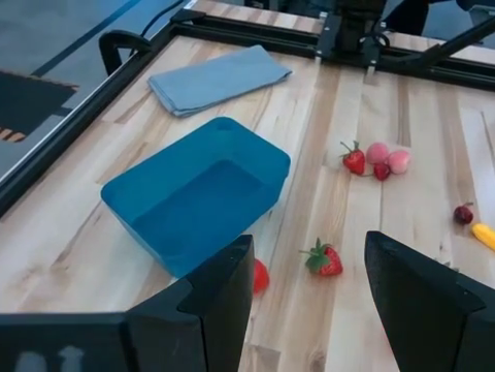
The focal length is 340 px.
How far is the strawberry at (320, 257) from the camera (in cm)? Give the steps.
True size ≈ 3.8 cm
Opposite edges: (313, 247), (333, 275)
Size in pixels = √((333 - 313)² + (275 - 247)²) = 34 px
Distance from the camera = focal length × true size / size in pixels = 340 × 3.8 / 34 = 38.0 cm
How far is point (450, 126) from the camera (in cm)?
56.7
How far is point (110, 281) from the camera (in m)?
0.355
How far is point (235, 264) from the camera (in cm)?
8.1
